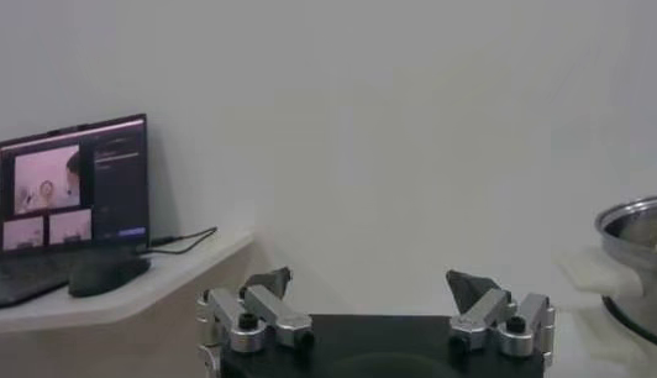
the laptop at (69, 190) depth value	85.1 centimetres
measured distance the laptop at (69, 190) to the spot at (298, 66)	52.9 centimetres
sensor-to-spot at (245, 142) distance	79.6 centimetres
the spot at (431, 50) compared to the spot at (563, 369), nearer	the spot at (563, 369)
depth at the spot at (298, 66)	75.4 centimetres
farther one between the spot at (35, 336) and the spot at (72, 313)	the spot at (35, 336)
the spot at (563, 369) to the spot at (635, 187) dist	32.4 centimetres
